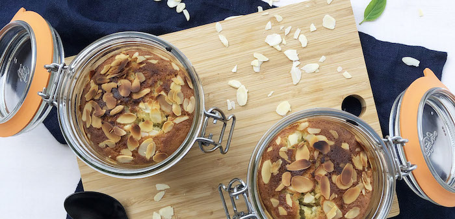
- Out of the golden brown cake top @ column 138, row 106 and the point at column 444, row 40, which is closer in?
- The golden brown cake top @ column 138, row 106.
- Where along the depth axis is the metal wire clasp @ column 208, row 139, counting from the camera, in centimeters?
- ~37cm.
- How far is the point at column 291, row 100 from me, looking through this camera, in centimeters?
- ~41cm.
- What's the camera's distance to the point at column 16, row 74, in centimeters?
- ~43cm.
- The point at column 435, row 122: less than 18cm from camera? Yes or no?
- No.
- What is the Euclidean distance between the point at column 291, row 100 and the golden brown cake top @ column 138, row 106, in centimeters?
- ~12cm.
